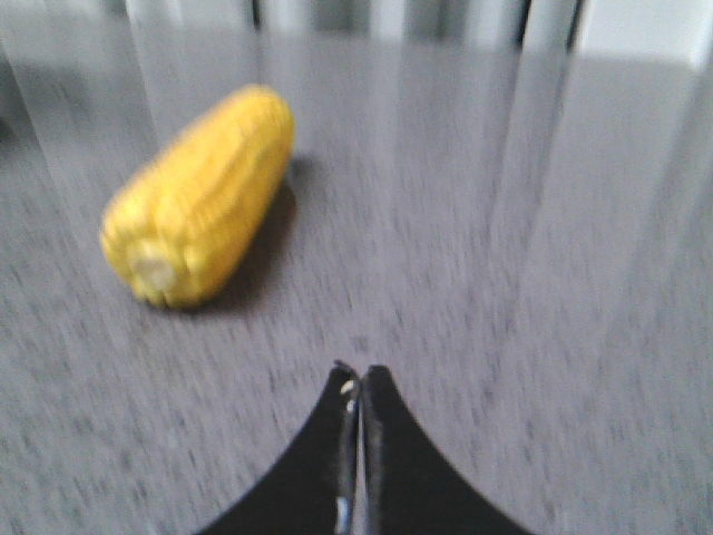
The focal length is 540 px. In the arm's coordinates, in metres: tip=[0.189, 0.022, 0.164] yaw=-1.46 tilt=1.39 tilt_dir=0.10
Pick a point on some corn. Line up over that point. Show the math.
Corn: at (199, 195)
Spot straight below the gripper: below the picture
Error right in the picture ≈ -0.060 m
Error up in the picture ≈ 0.109 m
Picture right, in the arm's axes = (cos(yaw), sin(yaw)) = (cos(-1.46), sin(-1.46)) = (0.111, -0.994)
Picture up, in the arm's axes = (-sin(yaw), cos(yaw)) = (0.994, 0.111)
Move = error right * picture right + error up * picture up = -0.060 * (0.111, -0.994) + 0.109 * (0.994, 0.111) = (0.102, 0.072) m
Goal = tip + move = (0.189, 0.022) + (0.102, 0.072) = (0.291, 0.094) m
Length of the move = sqrt(0.102^2 + 0.072^2) = 0.125 m
Lined up already (within 0.02 m)? 0.125 >= 0.02, so no
